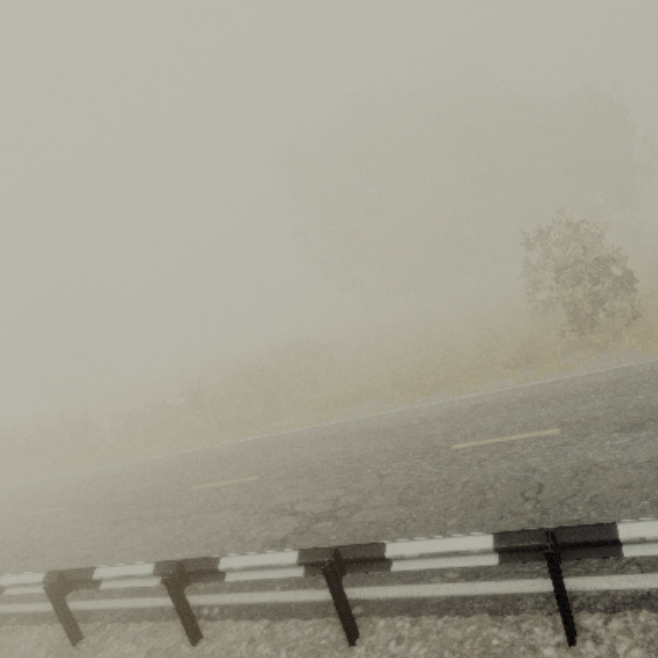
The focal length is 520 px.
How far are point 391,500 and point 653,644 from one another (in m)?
4.01

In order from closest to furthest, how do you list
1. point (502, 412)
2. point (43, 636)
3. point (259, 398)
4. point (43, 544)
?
point (43, 636) < point (502, 412) < point (43, 544) < point (259, 398)

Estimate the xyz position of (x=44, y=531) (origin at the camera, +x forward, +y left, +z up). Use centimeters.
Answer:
(1162, 600, -441)

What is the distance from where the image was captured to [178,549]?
8.08 meters

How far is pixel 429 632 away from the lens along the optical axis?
4.40 metres

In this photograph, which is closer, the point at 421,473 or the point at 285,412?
the point at 421,473

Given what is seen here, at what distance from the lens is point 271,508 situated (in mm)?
8362

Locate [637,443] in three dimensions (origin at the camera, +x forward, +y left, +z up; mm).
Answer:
(6145, -4005, -1475)

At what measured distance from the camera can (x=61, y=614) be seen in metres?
6.55

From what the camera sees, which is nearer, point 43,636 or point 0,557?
point 43,636

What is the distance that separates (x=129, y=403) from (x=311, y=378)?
2169 centimetres

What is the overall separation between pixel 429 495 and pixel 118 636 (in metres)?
4.25

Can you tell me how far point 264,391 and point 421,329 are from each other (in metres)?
11.7

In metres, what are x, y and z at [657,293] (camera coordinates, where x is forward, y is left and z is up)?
(16.64, -11.17, 1.21)

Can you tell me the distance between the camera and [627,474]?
5.50m

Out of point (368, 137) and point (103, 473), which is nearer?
point (103, 473)

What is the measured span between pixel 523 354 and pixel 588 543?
33.9 feet

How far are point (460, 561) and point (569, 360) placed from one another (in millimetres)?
9755

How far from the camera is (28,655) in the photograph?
679cm

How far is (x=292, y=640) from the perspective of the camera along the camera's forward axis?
505 cm

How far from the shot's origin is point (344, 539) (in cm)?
646

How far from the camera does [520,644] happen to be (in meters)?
3.87

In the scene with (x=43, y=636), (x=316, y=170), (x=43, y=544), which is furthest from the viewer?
(x=316, y=170)
